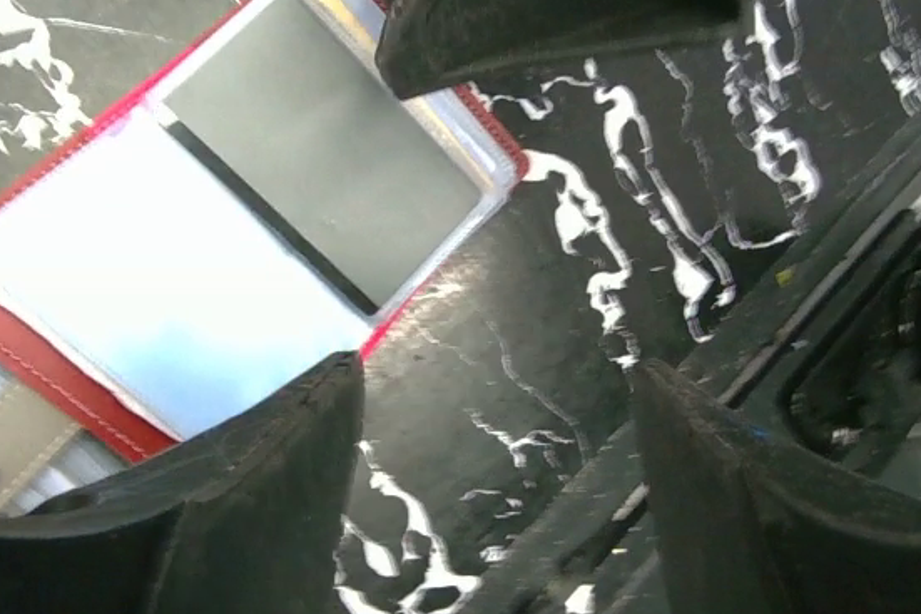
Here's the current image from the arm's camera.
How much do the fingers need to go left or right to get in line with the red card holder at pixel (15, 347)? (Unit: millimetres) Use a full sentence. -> Taken left-right from the claw, the red card holder at pixel (15, 347) is located 121 millimetres to the left.
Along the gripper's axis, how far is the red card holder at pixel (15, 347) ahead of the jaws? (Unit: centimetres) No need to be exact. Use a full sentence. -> Along the tool axis, the red card holder at pixel (15, 347) sits beyond the tool tip by 2 centimetres.
